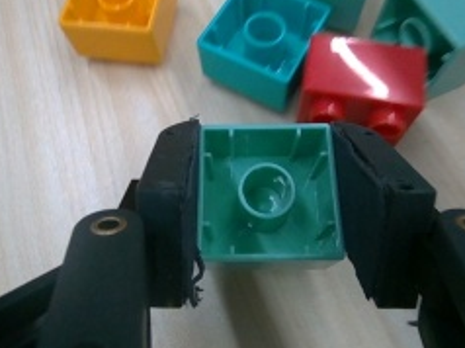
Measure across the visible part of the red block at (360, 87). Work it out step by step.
Actual span ≈ 3.1 cm
Endpoints: (303, 78), (425, 98)
Apparent span = √((425 − 303)² + (98 − 78)²) = 124 px
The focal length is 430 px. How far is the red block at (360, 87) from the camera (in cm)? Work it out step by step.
Distance from the camera = focal length × actual span / apparent span = 430 × 3.1 / 124 = 10.8 cm
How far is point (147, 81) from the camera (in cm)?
15.3
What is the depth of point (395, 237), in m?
0.072
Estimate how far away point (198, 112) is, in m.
0.146
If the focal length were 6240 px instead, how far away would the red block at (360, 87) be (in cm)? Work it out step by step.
Distance from the camera = focal length × actual span / apparent span = 6240 × 3.1 / 124 = 156.0 cm
